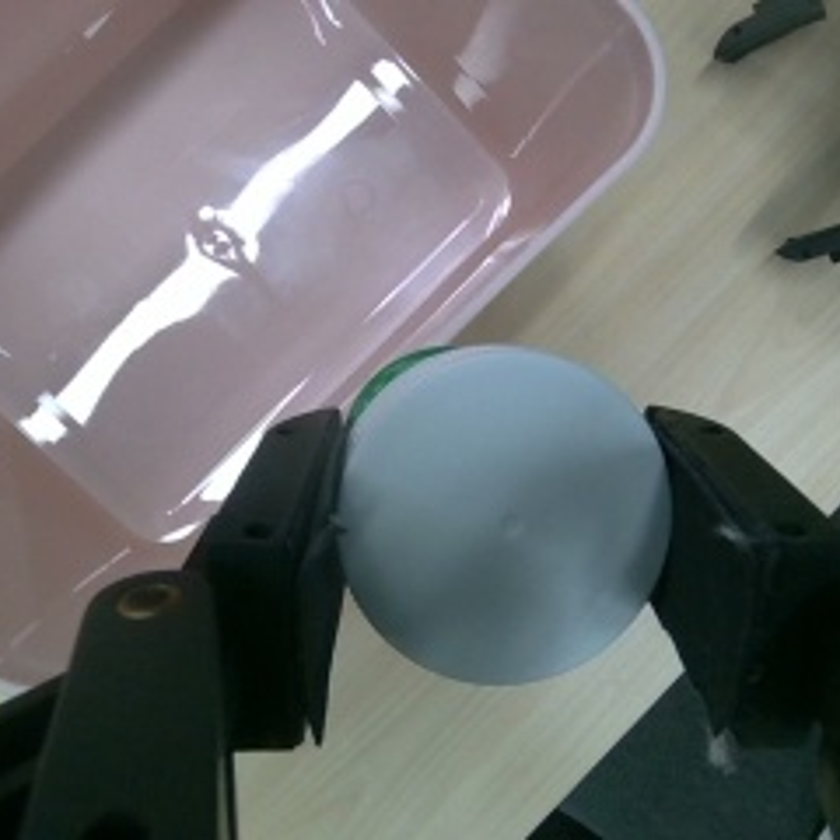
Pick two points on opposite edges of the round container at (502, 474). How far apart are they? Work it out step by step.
Actual size ≈ 4.0 cm
Opposite edges: (504, 348), (504, 684)
Apparent size = 684 − 348 = 336 px
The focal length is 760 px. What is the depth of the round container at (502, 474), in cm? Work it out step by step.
Depth = focal length × actual size / apparent size = 760 × 4.0 / 336 = 9.0 cm
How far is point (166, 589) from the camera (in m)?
0.069
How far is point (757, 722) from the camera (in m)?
0.076
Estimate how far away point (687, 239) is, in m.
0.318
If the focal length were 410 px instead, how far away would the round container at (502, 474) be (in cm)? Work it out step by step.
Depth = focal length × actual size / apparent size = 410 × 4.0 / 336 = 4.9 cm
